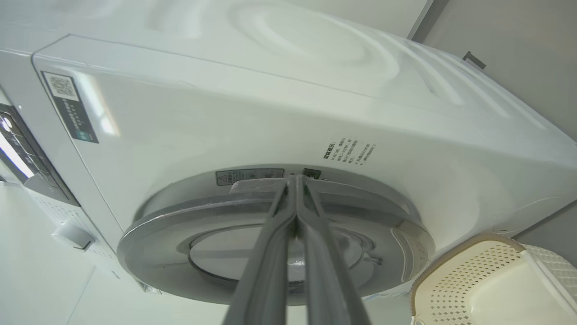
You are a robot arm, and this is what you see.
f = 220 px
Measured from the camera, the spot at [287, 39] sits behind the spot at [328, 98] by six centimetres.
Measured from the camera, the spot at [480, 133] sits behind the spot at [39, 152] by five centimetres.
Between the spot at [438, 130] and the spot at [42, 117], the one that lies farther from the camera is the spot at [438, 130].
